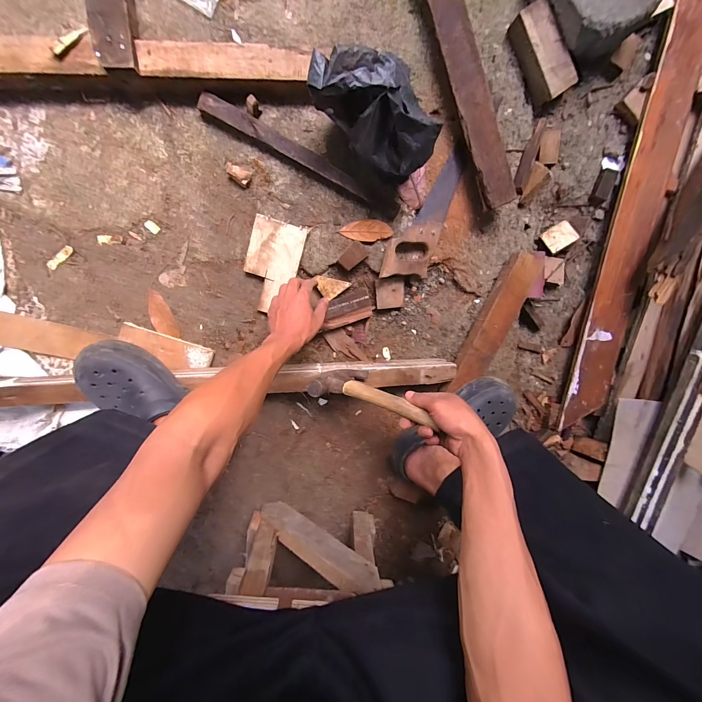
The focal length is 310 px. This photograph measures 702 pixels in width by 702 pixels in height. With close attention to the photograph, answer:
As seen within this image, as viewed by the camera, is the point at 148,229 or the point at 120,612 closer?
the point at 120,612

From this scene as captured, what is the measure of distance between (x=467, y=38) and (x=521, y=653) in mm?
844

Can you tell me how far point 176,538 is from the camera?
0.232 metres

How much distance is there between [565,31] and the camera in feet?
1.877

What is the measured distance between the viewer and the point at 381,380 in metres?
0.612

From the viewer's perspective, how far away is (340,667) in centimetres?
33.7

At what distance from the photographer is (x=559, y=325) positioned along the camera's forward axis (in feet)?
2.273

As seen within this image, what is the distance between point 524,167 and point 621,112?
23.2 centimetres

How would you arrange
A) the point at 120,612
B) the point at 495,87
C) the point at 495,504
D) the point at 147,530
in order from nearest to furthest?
the point at 120,612 → the point at 147,530 → the point at 495,504 → the point at 495,87

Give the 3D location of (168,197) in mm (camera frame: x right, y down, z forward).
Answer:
(-343, -288, 588)

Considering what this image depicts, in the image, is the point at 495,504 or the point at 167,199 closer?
the point at 495,504

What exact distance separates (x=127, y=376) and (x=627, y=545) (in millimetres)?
684

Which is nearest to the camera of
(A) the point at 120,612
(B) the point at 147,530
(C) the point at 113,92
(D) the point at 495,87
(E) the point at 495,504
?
(A) the point at 120,612

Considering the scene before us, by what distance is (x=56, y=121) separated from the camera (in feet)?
1.809

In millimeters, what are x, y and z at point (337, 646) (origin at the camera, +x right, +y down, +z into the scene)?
(-15, 330, 349)

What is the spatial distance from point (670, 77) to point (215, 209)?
0.908 meters

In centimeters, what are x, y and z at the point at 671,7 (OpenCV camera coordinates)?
(59.0, -63.1, 57.5)

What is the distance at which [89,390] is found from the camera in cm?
49.4

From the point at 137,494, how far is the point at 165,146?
0.620 meters

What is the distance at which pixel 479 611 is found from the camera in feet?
0.979

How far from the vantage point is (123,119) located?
563 millimetres

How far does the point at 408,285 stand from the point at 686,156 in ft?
1.971

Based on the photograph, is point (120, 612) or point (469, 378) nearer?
point (120, 612)
